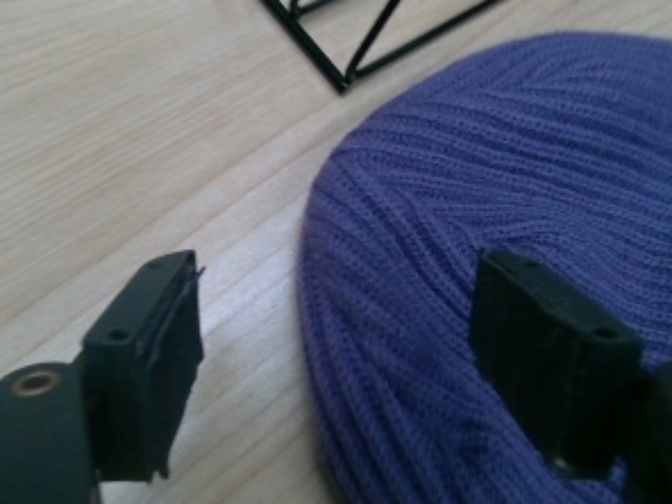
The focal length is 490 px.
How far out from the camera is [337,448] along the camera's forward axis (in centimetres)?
12.9

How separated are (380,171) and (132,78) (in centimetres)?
8.9

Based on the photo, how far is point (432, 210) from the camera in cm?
13.5

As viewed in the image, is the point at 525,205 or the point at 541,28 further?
the point at 541,28

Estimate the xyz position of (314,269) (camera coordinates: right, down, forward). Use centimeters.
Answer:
(-0.6, 0.5, 13.7)

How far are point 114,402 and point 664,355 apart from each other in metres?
0.126

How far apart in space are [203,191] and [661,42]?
17.2 cm

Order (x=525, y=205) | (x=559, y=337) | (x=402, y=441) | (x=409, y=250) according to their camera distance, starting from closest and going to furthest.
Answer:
(x=559, y=337)
(x=402, y=441)
(x=409, y=250)
(x=525, y=205)

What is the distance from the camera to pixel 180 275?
0.289 feet

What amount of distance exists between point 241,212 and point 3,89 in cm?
8.9

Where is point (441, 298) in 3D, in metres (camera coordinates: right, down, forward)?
(0.024, 0.011, 0.118)

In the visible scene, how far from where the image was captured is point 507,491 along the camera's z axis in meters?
0.099

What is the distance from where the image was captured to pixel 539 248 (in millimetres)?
137

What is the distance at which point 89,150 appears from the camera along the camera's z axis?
148mm

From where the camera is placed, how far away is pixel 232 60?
16.8cm

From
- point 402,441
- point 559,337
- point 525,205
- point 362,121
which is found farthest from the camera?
point 362,121

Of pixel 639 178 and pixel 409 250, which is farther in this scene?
pixel 639 178

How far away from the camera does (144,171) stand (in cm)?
14.9

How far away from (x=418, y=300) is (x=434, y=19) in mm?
121

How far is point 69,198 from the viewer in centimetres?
14.2

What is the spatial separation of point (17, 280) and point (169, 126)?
6.6cm

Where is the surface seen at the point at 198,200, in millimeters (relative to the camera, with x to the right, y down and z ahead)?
(-43, -16, 150)

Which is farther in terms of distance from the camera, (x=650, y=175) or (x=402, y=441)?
(x=650, y=175)
